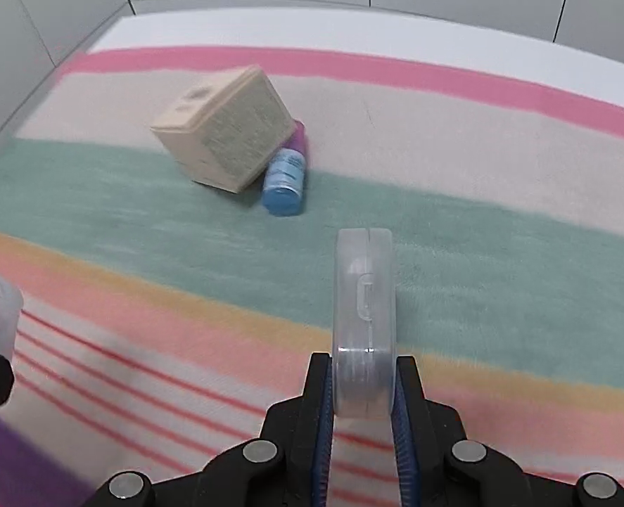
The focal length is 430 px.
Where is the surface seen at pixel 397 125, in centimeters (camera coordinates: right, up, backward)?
(5.0, 7.6, -24.5)

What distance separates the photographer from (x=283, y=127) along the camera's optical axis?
0.704 ft

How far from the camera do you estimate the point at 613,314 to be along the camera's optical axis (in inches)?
6.69

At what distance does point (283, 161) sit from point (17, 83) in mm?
1264

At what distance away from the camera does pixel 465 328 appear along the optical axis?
0.593 ft

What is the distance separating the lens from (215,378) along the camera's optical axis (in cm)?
18.6

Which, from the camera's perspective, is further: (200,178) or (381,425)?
(200,178)

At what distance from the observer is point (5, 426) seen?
0.185 meters

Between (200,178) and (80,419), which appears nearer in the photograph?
(80,419)

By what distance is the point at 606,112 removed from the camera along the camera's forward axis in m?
0.232

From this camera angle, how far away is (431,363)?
176 millimetres

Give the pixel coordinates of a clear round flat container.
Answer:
[365, 306]

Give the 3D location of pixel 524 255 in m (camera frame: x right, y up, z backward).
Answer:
(0.103, -0.001, -0.193)

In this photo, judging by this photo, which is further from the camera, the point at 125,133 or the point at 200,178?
the point at 125,133

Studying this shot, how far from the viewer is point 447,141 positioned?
234 millimetres

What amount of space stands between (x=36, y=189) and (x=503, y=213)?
30.8 cm

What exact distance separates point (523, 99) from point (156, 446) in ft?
0.947

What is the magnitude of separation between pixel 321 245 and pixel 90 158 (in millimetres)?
184
